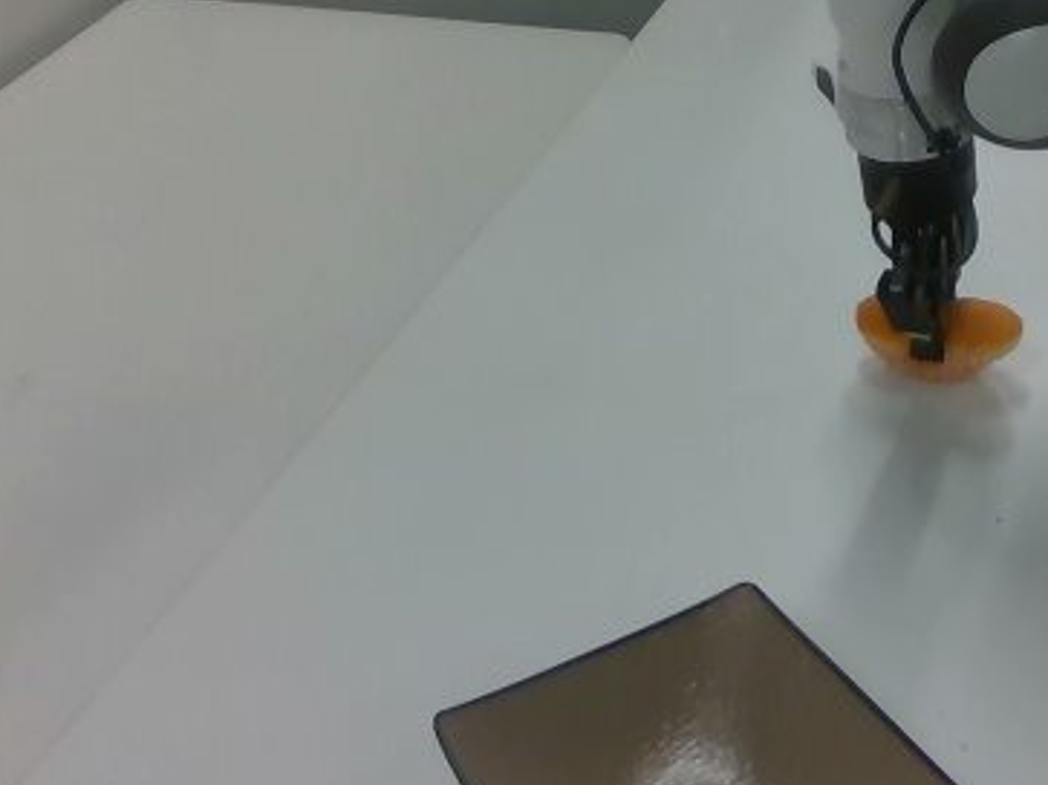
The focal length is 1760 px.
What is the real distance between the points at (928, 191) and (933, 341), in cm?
13.5
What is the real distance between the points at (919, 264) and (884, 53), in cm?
16.1
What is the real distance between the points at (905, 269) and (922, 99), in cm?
12.7
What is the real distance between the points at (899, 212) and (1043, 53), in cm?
21.9
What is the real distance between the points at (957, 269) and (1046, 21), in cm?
31.6
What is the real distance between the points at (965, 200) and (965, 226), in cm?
9.4
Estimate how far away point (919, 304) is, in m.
1.164
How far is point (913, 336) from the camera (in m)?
1.224
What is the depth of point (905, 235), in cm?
115.7
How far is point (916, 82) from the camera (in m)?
1.071
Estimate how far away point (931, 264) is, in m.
1.179
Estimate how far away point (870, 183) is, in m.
1.152
